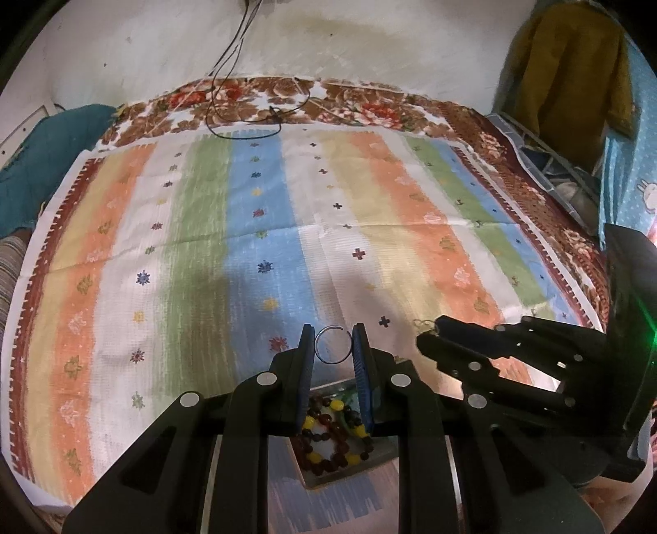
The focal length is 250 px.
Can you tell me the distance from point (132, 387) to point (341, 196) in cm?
46.4

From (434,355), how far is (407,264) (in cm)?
26.8

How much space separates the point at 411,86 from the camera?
0.84 metres

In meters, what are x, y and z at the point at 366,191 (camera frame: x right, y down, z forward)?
(0.068, -0.164, 0.496)

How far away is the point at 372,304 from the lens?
34.5 cm

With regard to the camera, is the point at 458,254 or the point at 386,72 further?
the point at 386,72

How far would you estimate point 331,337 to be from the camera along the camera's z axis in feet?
1.01

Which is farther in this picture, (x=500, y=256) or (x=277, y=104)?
(x=277, y=104)

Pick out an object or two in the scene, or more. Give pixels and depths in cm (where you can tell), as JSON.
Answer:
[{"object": "small tray", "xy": [372, 462], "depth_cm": 20.0}, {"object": "brown floral blanket", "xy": [370, 109], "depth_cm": 74.9}, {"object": "white wall", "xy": [164, 45]}, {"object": "thin silver ring", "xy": [333, 345]}, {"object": "dark bead bracelet", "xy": [333, 436]}, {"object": "black cable", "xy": [250, 137]}]

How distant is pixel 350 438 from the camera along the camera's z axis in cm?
22.7

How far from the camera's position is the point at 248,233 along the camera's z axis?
0.38 m

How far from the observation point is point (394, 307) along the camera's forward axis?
0.35m

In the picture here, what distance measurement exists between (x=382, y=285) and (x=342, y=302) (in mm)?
68

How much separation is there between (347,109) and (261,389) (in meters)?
0.88

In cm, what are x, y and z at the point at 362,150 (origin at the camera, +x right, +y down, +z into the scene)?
(7.7, -31.7, 60.6)

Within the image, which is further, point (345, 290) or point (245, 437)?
point (345, 290)

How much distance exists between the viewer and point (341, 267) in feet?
1.22

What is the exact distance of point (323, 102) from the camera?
0.71m
